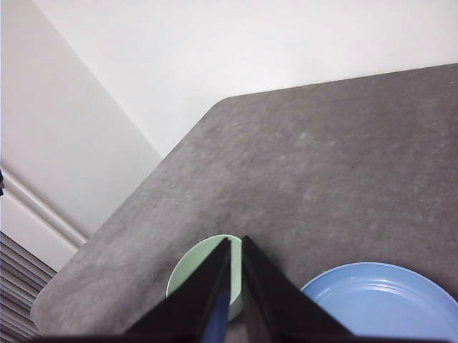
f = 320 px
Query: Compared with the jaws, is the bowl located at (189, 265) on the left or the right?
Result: left
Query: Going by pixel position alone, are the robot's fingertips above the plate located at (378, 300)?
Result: yes
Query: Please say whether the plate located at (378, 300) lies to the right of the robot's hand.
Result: yes
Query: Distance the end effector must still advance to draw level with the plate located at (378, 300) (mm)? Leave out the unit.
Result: 190
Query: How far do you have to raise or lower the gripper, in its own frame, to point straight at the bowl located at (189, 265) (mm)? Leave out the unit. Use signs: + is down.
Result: 269
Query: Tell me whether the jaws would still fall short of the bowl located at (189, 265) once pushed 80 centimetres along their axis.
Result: no
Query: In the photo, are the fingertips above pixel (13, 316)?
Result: yes
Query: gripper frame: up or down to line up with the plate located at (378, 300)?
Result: down
